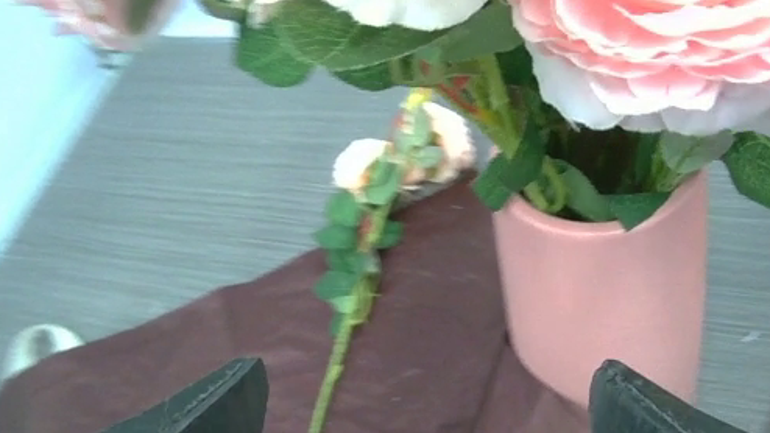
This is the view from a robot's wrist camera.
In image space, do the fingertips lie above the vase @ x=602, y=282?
no

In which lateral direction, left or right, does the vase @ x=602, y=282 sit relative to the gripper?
right

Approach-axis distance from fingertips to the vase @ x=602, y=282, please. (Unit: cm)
10.1cm

